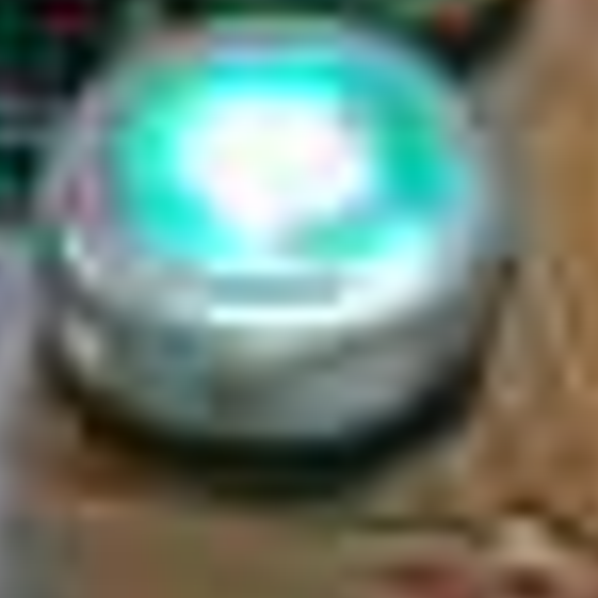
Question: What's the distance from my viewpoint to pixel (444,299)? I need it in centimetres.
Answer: 23.0 centimetres.

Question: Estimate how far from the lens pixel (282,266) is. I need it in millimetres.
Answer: Its depth is about 226 millimetres.

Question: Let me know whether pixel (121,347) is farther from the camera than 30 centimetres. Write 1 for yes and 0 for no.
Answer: 0

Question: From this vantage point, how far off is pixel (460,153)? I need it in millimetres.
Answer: 240 millimetres from the camera.

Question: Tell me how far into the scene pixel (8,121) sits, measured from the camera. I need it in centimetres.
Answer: Its depth is about 198.3 centimetres.

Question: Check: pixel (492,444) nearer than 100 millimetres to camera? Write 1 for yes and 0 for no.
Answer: 0

